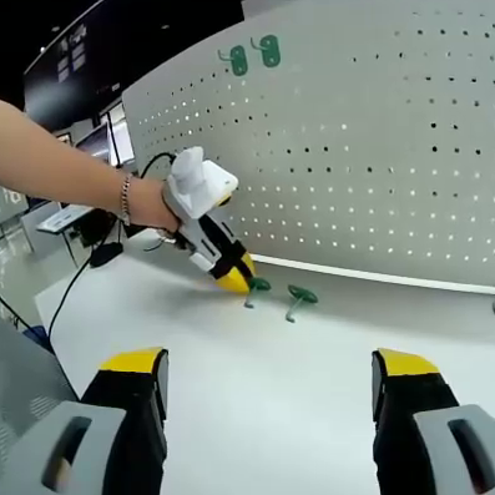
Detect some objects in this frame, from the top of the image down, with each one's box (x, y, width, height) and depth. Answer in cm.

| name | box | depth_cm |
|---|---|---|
| green hook | [251, 35, 31, 34] | 27.6 |
| green hook | [217, 45, 31, 31] | 30.5 |
| green hook | [244, 277, 28, 32] | 36.8 |
| green hook | [286, 286, 32, 37] | 33.0 |

